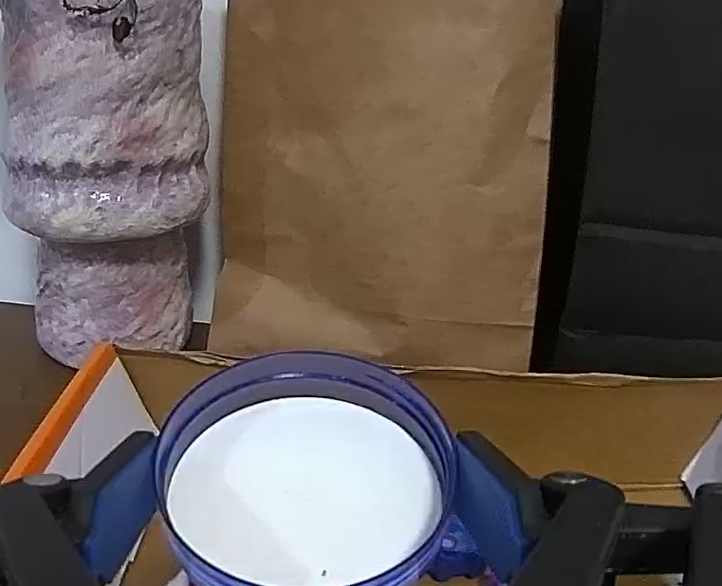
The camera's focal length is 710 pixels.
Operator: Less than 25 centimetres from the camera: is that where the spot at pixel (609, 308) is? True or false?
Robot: False
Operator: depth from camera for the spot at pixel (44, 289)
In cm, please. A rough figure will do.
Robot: 42
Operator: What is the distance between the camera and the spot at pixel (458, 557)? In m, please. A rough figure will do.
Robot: 0.28
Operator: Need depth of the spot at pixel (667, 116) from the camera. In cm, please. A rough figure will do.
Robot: 35
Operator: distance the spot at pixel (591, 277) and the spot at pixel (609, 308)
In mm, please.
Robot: 23
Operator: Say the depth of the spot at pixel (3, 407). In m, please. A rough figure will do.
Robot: 0.38
